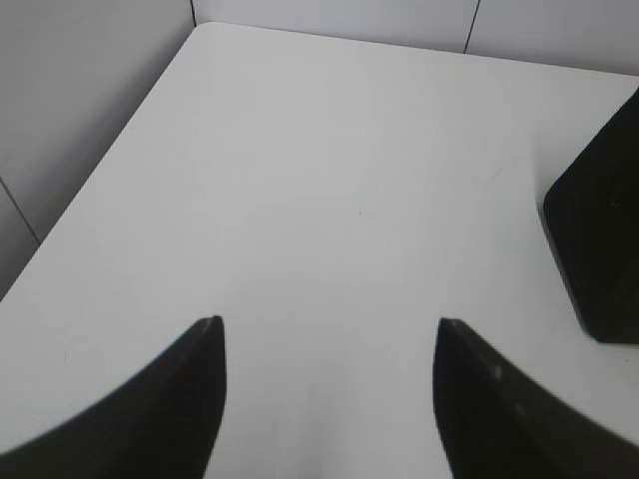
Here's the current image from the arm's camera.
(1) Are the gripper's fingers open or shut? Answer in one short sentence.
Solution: The fingers are open.
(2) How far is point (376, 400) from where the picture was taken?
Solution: around 32.9 centimeters
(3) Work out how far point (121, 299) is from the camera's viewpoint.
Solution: around 36.7 centimeters
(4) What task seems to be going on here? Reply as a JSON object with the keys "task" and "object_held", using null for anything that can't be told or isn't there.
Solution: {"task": null, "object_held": null}
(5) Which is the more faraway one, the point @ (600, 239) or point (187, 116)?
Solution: point (187, 116)
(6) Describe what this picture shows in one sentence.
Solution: Two dark, blurry gripper fingers reach in from the bottom over a mostly bare white surface, with part of a black object at the right edge.
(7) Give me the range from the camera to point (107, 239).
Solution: around 40.5 centimeters
